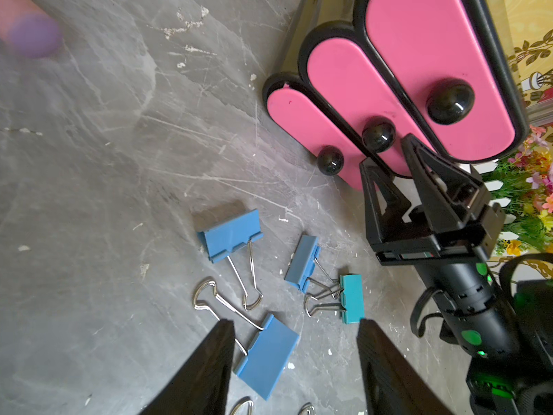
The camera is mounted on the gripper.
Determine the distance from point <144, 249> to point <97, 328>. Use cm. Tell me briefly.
5.0cm or so.
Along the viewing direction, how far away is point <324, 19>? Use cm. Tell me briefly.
The depth is 17.4cm.
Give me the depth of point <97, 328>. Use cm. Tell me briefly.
Its depth is about 15.3cm.
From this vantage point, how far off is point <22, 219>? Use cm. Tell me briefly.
I'd say 14.3cm.
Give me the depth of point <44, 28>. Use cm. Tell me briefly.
I'd estimate 13.4cm.
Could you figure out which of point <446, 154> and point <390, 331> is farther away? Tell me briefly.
Point <390, 331> sits farther back.
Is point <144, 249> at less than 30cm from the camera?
yes
